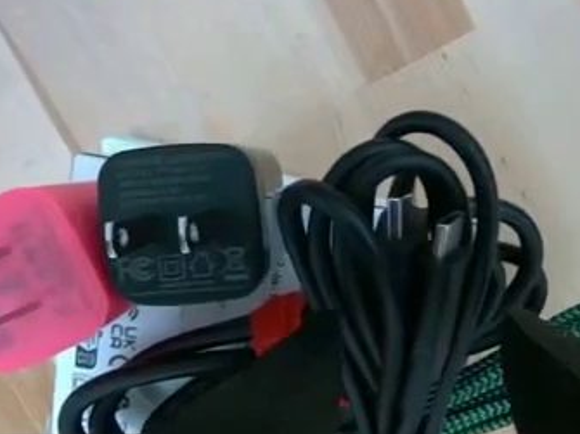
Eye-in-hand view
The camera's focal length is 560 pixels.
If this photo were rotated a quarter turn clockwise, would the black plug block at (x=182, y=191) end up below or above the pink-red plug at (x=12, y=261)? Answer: Below
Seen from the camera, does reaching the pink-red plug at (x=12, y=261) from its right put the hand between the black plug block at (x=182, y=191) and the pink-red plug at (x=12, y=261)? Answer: Yes
